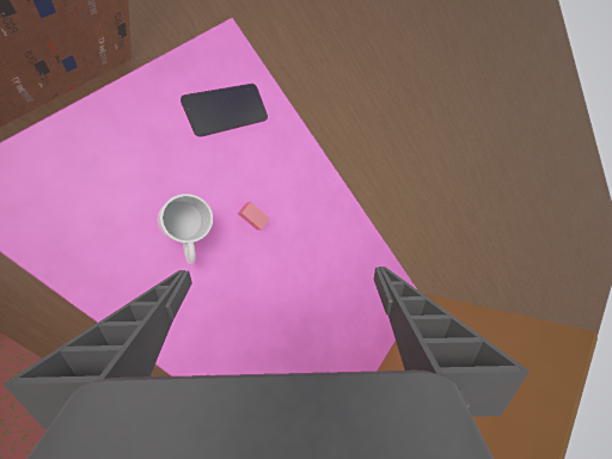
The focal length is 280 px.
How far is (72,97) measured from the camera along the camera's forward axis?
35.45 inches

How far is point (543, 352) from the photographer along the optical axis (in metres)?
0.529

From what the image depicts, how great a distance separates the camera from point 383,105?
1626 millimetres

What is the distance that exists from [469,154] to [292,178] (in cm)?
201.5

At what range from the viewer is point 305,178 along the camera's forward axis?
60.6 cm

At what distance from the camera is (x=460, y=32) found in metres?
2.039

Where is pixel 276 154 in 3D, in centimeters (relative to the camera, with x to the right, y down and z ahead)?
(-6.1, -15.4, 57.1)

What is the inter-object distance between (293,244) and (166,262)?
0.243 m

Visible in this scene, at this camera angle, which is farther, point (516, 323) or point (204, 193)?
point (516, 323)

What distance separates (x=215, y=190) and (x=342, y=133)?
1.118 metres

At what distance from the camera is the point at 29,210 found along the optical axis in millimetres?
380

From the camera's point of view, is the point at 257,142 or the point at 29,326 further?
the point at 29,326

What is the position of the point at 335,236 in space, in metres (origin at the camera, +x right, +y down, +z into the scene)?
(0.069, 0.015, 0.647)

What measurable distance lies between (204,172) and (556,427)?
72.2cm

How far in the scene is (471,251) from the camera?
210.3 cm

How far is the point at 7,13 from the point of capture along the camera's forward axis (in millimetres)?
545

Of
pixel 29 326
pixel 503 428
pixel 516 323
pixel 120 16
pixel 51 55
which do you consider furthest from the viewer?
pixel 29 326
